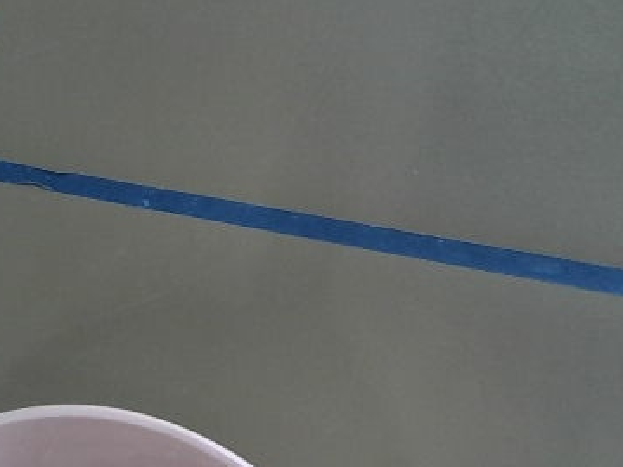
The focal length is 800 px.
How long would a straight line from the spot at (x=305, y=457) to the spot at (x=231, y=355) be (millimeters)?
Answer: About 52 mm.
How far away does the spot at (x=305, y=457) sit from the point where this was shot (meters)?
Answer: About 0.32 m.
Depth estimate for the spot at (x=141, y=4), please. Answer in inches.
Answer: About 15 in.
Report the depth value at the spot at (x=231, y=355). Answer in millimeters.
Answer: About 329 mm.
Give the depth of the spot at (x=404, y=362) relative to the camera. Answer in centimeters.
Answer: About 32 cm.
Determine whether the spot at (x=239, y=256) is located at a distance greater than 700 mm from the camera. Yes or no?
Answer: No.
